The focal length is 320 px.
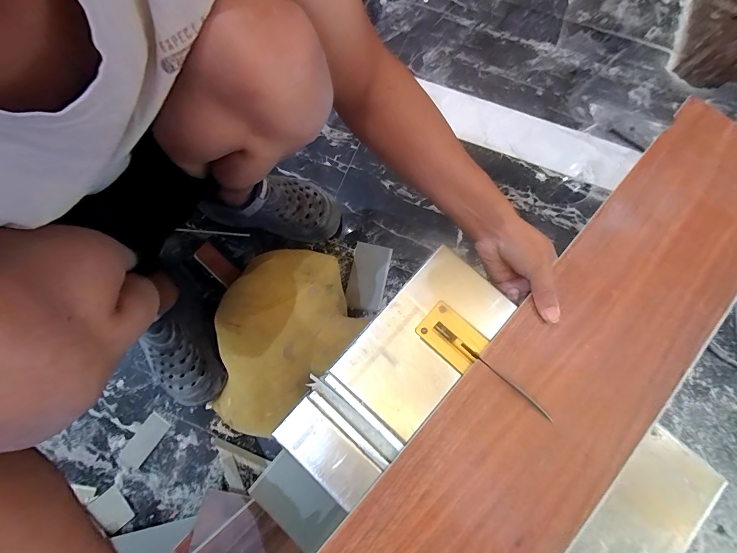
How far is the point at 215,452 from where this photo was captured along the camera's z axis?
23.58 inches

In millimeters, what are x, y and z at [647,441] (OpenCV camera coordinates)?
(301, 178, 349)

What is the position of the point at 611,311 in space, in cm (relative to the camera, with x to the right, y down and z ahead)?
(28.5, 4.1, 37.9)

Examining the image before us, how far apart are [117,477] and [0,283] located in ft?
1.86

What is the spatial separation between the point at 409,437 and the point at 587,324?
0.24 metres

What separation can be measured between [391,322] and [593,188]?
0.62 metres

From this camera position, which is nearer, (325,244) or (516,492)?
(516,492)

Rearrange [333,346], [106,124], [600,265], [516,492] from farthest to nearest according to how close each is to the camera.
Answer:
[333,346] > [600,265] > [516,492] > [106,124]

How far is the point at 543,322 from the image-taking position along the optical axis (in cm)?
37.5

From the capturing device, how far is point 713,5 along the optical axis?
0.80 metres

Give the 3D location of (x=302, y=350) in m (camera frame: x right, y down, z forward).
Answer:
(-0.102, 0.115, 0.501)

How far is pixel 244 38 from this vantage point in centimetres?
23.4

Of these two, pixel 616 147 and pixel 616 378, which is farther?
pixel 616 147

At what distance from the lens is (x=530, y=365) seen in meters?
0.37

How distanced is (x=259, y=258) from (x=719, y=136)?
2.352 ft

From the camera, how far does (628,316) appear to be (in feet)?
1.24

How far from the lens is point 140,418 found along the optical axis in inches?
24.04

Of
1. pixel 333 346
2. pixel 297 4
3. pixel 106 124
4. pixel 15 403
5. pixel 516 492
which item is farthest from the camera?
pixel 333 346

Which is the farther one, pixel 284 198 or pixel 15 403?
pixel 284 198

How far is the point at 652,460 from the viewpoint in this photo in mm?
346

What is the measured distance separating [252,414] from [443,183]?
45.3cm

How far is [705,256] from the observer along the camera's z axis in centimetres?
39.3

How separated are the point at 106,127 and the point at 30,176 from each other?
56mm
